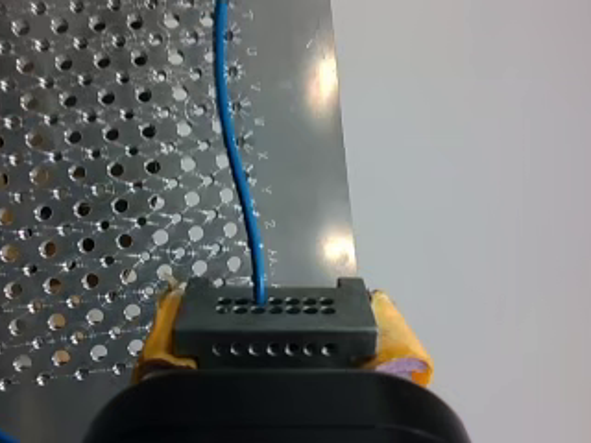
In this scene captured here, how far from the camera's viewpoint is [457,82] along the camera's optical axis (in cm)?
36.0

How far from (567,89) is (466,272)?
5.42 inches

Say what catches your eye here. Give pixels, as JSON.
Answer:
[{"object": "black connector", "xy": [274, 323]}, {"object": "blue cable", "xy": [231, 139]}]

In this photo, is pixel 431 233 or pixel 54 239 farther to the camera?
pixel 431 233

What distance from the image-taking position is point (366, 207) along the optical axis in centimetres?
34.8

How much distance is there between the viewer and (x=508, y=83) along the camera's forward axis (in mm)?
368

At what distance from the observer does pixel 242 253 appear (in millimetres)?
318

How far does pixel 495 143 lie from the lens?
367 mm

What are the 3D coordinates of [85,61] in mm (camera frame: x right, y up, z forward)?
(-114, 87, 301)

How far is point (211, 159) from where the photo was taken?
31.4 centimetres

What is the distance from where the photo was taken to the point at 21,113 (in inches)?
11.57

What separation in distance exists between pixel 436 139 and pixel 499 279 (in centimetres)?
10.0

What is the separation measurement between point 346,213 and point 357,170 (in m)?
0.03

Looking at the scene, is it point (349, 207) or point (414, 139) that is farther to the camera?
point (414, 139)

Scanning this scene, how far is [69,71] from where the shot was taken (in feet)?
0.98

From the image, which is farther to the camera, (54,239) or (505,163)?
(505,163)

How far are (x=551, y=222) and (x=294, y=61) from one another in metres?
0.20

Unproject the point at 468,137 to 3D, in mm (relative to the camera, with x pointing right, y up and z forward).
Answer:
(109, 53, 362)
